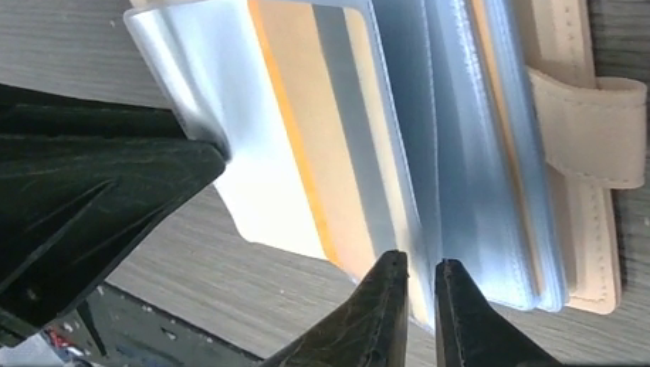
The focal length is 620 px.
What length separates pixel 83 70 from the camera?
0.940 feet

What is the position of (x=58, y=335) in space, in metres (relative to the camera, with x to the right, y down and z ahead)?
(-0.206, 0.120, 0.521)

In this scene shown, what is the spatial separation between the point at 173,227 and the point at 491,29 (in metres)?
0.22

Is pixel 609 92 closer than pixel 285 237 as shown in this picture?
Yes

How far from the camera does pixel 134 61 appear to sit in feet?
0.83

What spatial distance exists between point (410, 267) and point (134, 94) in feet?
0.50

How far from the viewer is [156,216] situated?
22.2 cm

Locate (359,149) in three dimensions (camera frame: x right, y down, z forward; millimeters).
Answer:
(10, -9, 167)

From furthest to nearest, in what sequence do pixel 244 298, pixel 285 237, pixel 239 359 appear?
pixel 239 359 → pixel 244 298 → pixel 285 237

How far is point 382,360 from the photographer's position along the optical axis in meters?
0.09

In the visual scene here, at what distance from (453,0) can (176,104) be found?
0.12 meters

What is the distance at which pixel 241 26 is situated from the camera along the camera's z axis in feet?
0.61

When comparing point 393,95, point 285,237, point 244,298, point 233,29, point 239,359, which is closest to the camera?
point 393,95

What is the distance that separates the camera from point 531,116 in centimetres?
13.1

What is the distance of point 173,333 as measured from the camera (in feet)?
1.29

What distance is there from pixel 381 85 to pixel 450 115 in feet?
0.06

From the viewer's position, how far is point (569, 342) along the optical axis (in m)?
0.17

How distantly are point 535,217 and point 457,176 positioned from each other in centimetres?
2.1

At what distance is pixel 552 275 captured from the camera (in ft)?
0.48

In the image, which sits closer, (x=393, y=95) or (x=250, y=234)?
(x=393, y=95)

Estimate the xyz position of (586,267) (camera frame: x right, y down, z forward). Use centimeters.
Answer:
(6.7, 2.1, 14.7)

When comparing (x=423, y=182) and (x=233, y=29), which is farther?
(x=233, y=29)

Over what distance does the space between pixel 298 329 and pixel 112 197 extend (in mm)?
110
